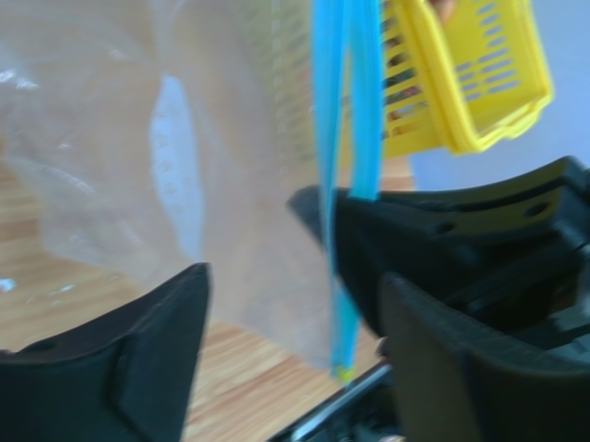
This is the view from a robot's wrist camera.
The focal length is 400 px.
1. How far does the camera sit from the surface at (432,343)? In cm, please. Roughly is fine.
9
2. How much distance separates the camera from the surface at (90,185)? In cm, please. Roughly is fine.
34
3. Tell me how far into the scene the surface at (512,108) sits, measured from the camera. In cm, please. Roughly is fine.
54
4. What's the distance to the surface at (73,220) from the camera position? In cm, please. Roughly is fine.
34
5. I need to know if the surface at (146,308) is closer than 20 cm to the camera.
Yes.
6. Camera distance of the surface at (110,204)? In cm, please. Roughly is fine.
35
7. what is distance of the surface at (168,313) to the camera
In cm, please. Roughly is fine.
10
